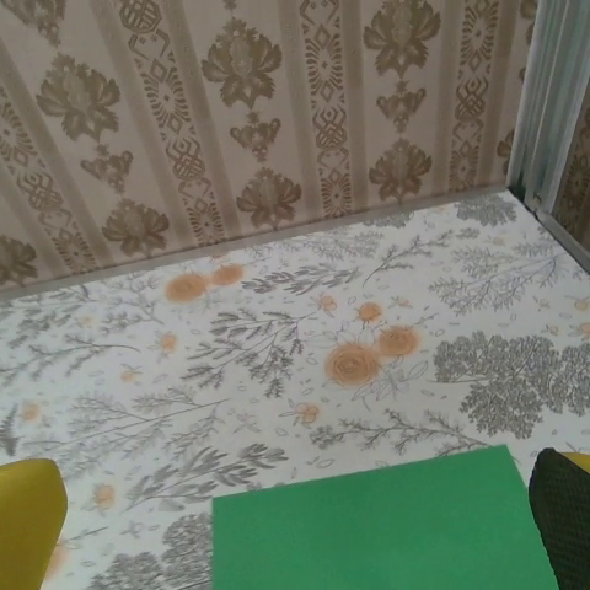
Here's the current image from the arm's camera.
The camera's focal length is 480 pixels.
**What move in the plane at right angles to the fingers makes the tool tip face the sheet at pixel (382,527) head-on? A rough figure will do.**
Right: 2 inches / down: 7 inches

**Measured only along the gripper's pointing direction, how far away from the fingertips is the sheet at pixel (382,527)? A rough figure will do.**
5 inches

